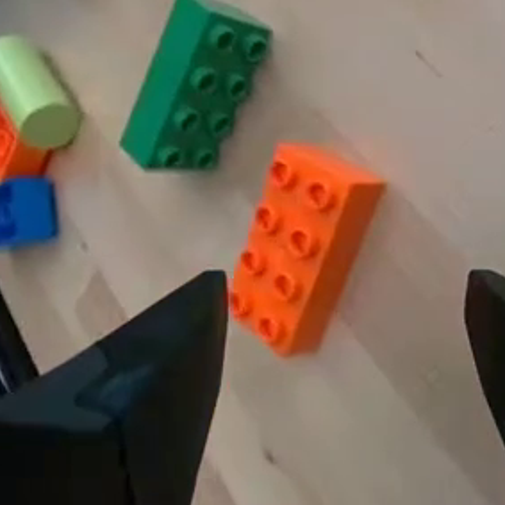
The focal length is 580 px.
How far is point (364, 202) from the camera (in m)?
0.184
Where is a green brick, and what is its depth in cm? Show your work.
Position in the image: (213, 50)
Edge pixels: (149, 72), (238, 107)
Apparent span = √((238 - 149)² + (107 - 72)²) = 96 px
Physical span ≈ 3.6 cm
Depth = focal length × physical span / apparent span = 580 × 3.6 / 96 = 21.8 cm
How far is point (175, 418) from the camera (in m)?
0.069
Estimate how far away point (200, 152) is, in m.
0.224
